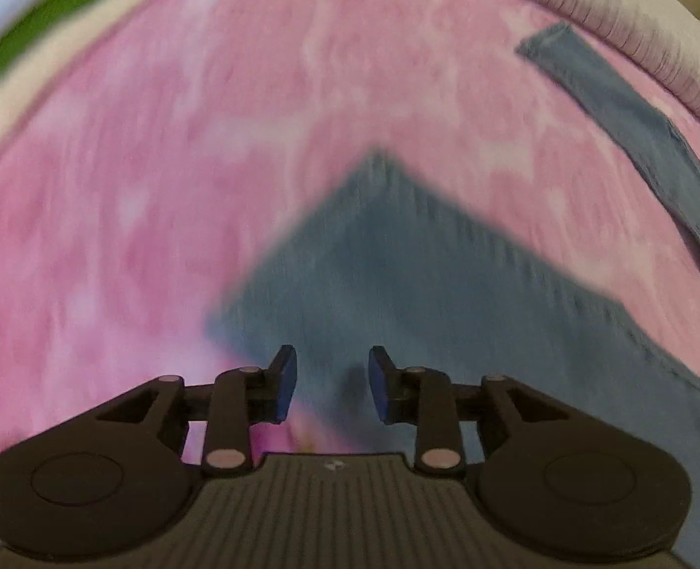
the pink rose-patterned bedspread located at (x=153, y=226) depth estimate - 7.3 in
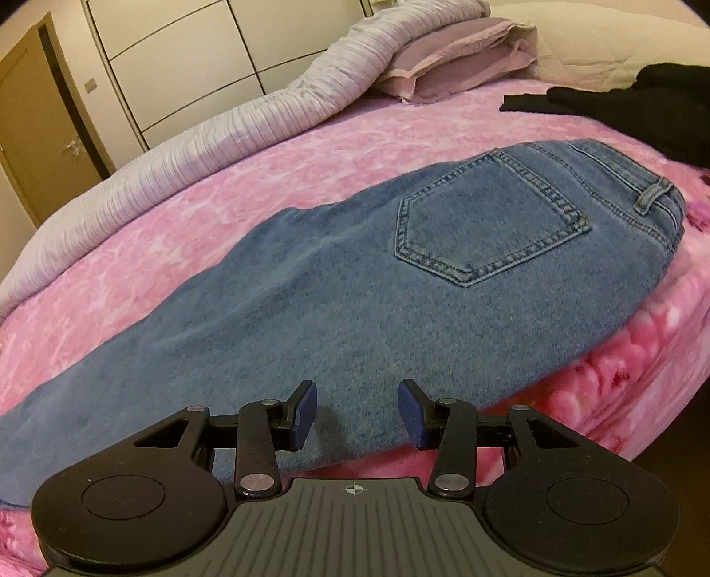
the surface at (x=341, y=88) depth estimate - 28.3 in
